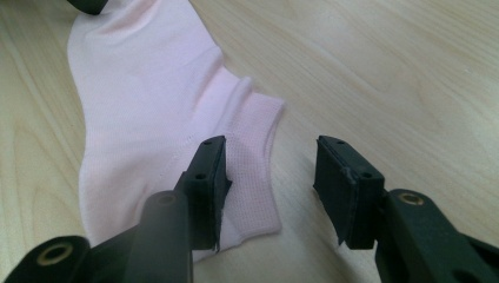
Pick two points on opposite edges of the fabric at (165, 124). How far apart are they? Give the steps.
Actual size ≈ 9.6 cm
Edges: (86, 124), (275, 124)
Apparent size = 275 - 86 = 189 px
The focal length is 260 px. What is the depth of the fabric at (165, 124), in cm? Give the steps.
Distance = focal length × actual size / apparent size = 260 × 9.6 / 189 = 13.2 cm
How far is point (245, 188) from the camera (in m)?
0.11
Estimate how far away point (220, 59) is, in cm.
14.8
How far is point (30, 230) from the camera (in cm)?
10.6
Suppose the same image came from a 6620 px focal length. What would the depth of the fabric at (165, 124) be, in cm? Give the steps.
Distance = focal length × actual size / apparent size = 6620 × 9.6 / 189 = 336.3 cm
